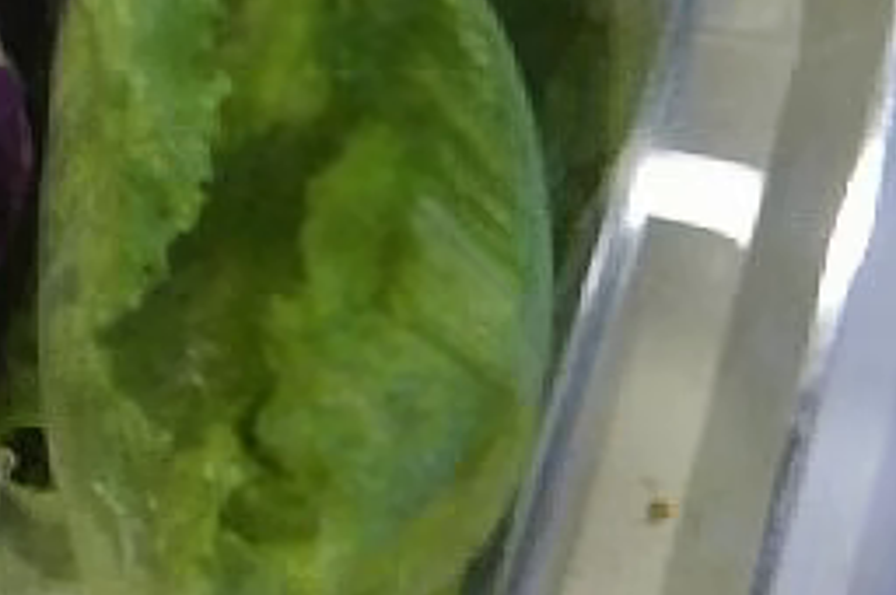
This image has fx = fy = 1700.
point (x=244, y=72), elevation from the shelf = 0.051 m
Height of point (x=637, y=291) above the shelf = 0.000 m
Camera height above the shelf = 0.260 m
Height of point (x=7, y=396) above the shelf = 0.017 m
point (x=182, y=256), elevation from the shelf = 0.045 m
